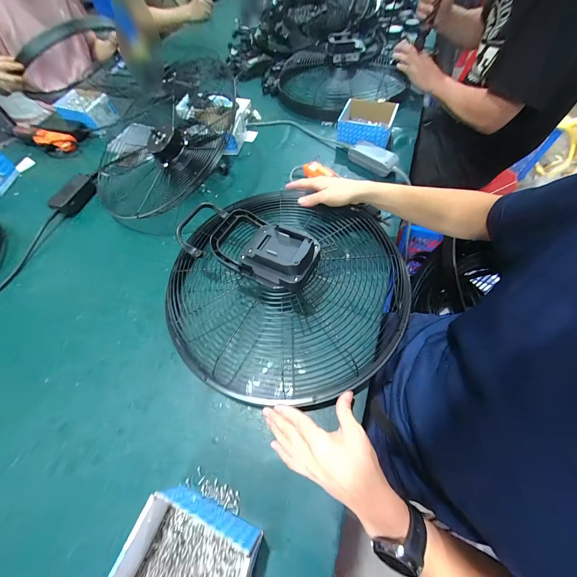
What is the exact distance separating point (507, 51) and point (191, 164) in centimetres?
76.6

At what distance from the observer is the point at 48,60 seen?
3.236 feet

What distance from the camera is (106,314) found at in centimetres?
48.8

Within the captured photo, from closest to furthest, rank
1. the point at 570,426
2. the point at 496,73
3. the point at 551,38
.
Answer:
the point at 570,426
the point at 551,38
the point at 496,73

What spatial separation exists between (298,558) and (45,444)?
1.312 ft

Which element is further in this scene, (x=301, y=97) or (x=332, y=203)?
(x=301, y=97)

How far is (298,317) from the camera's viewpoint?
17.72 inches

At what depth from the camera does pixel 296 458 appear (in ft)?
1.050

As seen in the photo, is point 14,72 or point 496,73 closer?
point 496,73

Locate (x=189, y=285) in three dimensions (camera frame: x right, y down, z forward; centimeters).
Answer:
(-18.8, -0.6, 46.8)

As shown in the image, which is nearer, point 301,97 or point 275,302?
point 275,302

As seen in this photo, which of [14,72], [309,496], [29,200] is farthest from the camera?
[14,72]

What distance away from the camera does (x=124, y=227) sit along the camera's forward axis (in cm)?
60.3

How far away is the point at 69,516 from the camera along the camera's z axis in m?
0.335

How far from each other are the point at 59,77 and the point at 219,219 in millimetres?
1244

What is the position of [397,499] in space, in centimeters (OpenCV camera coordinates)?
(12.0, 23.3, 27.3)

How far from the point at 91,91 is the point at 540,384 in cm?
121.5

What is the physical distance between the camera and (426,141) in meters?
0.804

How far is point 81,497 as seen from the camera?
1.133 ft

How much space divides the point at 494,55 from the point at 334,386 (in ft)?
2.737

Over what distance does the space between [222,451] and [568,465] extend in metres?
0.360

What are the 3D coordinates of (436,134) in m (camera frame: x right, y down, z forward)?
(0.482, -0.500, 0.804)

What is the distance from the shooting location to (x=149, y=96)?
760 mm
